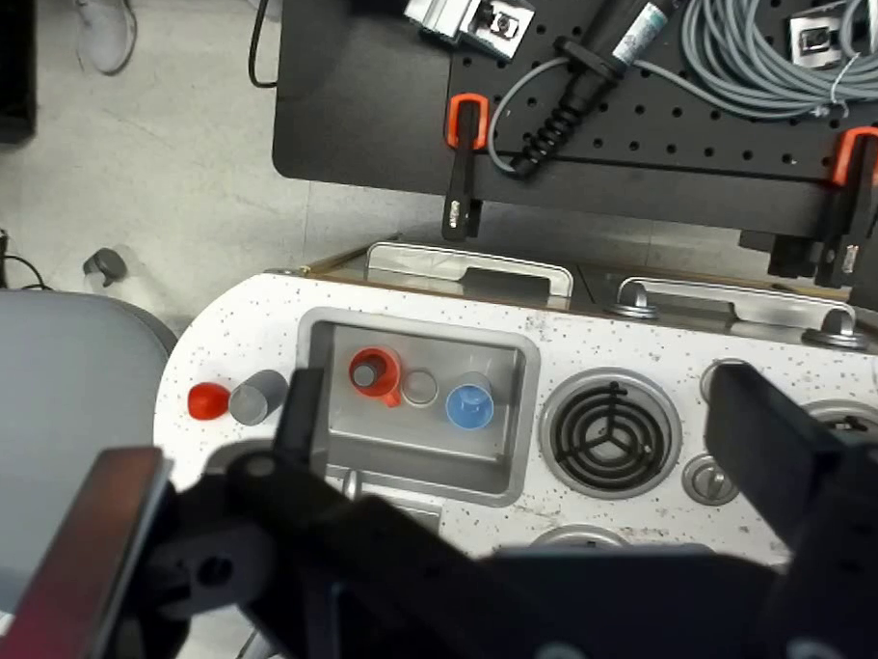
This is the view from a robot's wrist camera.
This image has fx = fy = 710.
I'm wondering how far the red cup @ (390, 373) is from the white counter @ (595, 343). (Unit: mm) No need to be exact. Leave out the unit.
211
To pick up the red cup @ (390, 373), how wide is it across? (Unit: mm) No need to be exact. Leave out the unit.
56
Determine the distance from the blue cup @ (469, 406) to the grey sink @ (411, 453). (Unit: mm) No need to be exact. Leave out the unit.
122
